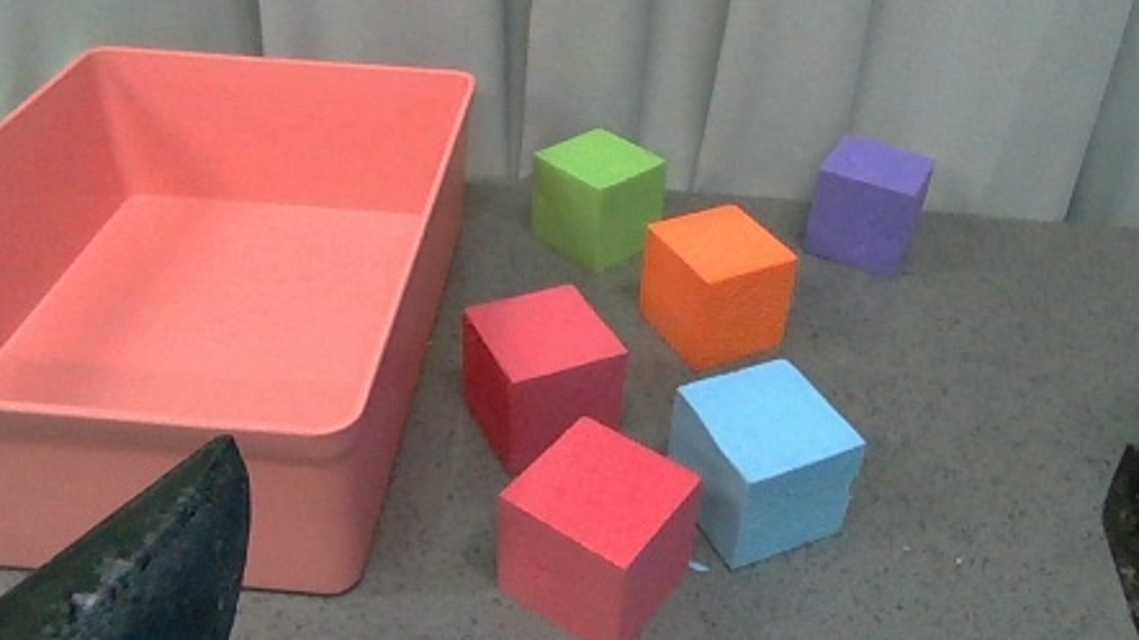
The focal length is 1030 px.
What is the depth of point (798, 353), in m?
0.583
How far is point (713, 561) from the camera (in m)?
0.451
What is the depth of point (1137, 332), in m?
0.620
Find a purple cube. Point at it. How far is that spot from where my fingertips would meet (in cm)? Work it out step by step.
Where the fingertips would meet: at (677, 476), depth ≈ 10.2 cm
Purple cube: at (870, 183), depth ≈ 63.2 cm
Forward = object depth - fingertip depth = 63.2 - 10.2 = 53.0 cm
Right of the fingertips ≈ 17.2 cm
Down from the fingertips ≈ -8.4 cm
Total distance = sqrt(forward^2 + right^2 + down^2) = sqrt(53.0^2 + 17.2^2 + (-8.4)^2) = 56.4 cm
